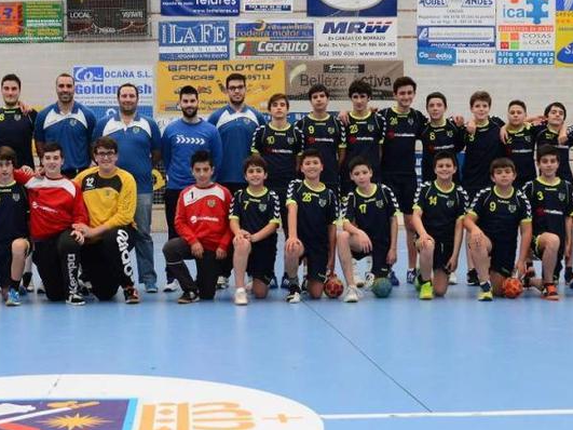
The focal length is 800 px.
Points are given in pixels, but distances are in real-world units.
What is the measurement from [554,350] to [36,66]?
37.2 ft

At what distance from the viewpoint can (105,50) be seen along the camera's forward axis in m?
13.8

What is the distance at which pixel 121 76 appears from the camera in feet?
45.3

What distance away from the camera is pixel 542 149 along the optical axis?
7327 mm

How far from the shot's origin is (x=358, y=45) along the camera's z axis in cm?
1409

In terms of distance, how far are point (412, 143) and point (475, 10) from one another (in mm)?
7276

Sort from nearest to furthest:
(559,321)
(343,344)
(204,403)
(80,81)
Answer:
(204,403) < (343,344) < (559,321) < (80,81)

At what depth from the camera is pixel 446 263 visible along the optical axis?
6968 mm

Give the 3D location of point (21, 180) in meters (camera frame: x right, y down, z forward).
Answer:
(-2.26, -0.29, 6.64)

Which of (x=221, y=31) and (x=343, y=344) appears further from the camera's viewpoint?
(x=221, y=31)

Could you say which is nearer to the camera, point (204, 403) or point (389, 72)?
point (204, 403)

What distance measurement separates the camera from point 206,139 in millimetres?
7394

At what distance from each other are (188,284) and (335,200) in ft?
4.82

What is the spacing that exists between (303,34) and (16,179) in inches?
328

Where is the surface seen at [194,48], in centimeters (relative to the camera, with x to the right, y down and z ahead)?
(-162, -294, 1393)

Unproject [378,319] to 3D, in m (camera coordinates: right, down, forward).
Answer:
(0.64, 0.73, 5.69)

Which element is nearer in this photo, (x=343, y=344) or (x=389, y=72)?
(x=343, y=344)

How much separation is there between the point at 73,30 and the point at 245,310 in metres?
9.19

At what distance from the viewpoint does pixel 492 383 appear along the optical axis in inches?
152

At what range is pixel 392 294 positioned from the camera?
23.1 ft

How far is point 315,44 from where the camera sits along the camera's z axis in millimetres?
14036

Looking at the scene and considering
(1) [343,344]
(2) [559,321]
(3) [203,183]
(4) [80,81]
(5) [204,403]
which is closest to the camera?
(5) [204,403]

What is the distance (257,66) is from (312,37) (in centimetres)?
109
